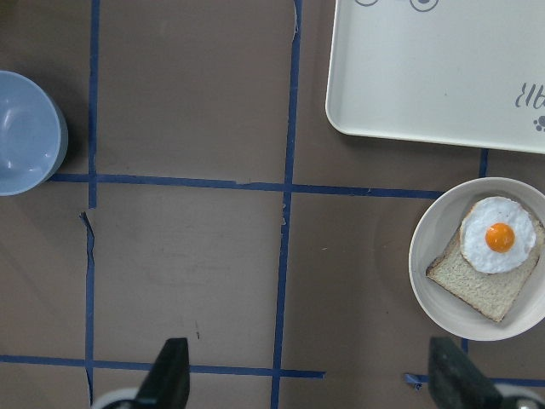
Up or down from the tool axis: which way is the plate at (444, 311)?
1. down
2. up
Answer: 1. down
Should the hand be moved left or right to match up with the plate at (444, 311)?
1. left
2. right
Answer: 2. right
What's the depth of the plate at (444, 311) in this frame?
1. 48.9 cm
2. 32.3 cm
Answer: 1. 48.9 cm
